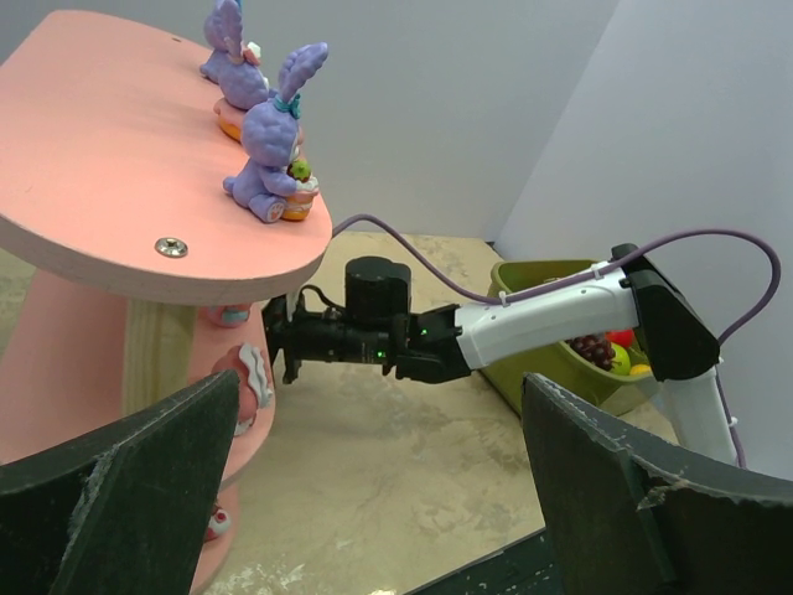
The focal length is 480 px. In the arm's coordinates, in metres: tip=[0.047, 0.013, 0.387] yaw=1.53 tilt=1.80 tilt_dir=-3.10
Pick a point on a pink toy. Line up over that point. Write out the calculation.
Pink toy: at (243, 358)
Going straight down, the gripper lands at: (349, 445)
Offset right in the picture ~ -0.054 m
Offset up in the picture ~ 0.132 m
Picture right, in the arm's axes = (cos(yaw), sin(yaw)) = (cos(1.53), sin(1.53)) = (0.041, 0.999)
Picture up, in the arm's axes = (-sin(yaw), cos(yaw)) = (-0.999, 0.041)
Move = offset right * picture right + offset up * picture up = -0.054 * (0.041, 0.999) + 0.132 * (-0.999, 0.041) = (-0.134, -0.049) m
Goal = tip + move = (0.047, 0.013) + (-0.134, -0.049) = (-0.087, -0.036) m
Distance to move = sqrt((-0.134)**2 + (-0.049)**2) = 0.143 m
Lined up to begin with (within 0.02 m)? 0.143 >= 0.02, so no
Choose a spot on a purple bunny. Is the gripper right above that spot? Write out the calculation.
Purple bunny: at (260, 189)
Going straight down, the gripper lands at: (349, 445)
Offset right in the picture ~ -0.066 m
Offset up in the picture ~ 0.137 m
Picture right, in the arm's axes = (cos(yaw), sin(yaw)) = (cos(1.53), sin(1.53)) = (0.041, 0.999)
Picture up, in the arm's axes = (-sin(yaw), cos(yaw)) = (-0.999, 0.041)
Move = offset right * picture right + offset up * picture up = -0.066 * (0.041, 0.999) + 0.137 * (-0.999, 0.041) = (-0.140, -0.060) m
Goal = tip + move = (0.047, 0.013) + (-0.140, -0.060) = (-0.093, -0.047) m
Distance to move = sqrt((-0.140)**2 + (-0.060)**2) = 0.152 m
Lined up (within 0.02 m)? 0.152 >= 0.02, so no
